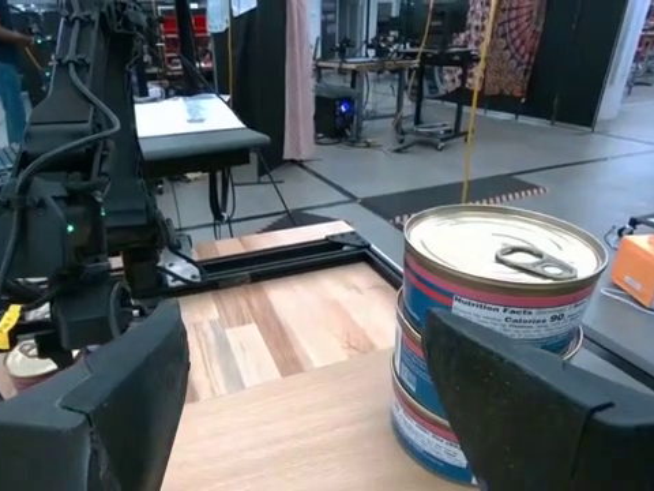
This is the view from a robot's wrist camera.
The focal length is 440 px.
The gripper's remaining advance to be level with the tin near 503,265 is 74 millimeters.
Horizontally, the tin near 503,265 is offset from the gripper to the right.
